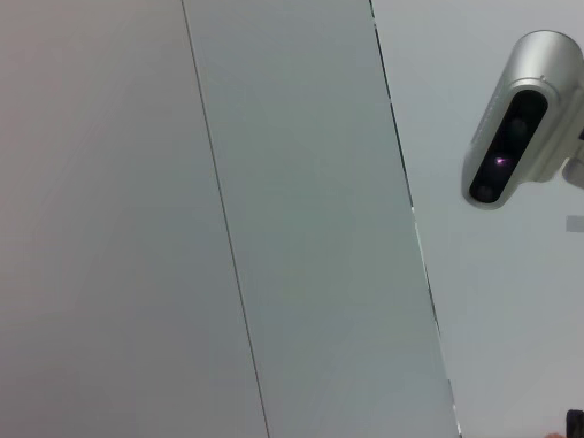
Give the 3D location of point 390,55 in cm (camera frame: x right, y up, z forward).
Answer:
(13.1, 21.8, 94.1)

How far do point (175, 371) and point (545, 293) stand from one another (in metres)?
0.535

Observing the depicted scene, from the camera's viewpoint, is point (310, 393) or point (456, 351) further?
point (456, 351)

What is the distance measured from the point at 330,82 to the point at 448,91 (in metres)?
0.178

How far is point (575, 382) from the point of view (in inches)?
35.01

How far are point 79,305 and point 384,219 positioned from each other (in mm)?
491

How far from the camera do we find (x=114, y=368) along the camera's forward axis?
1.638ft

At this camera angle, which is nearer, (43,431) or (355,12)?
(43,431)

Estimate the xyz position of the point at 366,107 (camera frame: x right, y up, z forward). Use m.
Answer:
(0.094, 0.142, 0.893)

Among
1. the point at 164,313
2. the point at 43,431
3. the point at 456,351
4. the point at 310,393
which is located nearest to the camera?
the point at 43,431

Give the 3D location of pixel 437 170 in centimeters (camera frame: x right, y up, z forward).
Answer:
(19.3, 6.4, 93.6)

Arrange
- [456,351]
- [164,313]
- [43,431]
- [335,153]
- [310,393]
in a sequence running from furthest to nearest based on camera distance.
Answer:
[456,351]
[335,153]
[310,393]
[164,313]
[43,431]

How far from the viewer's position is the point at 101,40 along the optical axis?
0.535m

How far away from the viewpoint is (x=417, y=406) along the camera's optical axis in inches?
35.06

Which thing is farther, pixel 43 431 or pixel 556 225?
pixel 556 225

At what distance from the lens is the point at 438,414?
93.3 cm

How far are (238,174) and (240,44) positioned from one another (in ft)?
0.441

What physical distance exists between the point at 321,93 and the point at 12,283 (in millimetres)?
459

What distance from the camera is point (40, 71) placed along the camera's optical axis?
484mm

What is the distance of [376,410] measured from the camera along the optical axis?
31.67 inches

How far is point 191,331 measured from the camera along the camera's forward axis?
57.0 centimetres

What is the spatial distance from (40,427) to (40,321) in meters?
0.066

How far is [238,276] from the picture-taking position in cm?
63.3
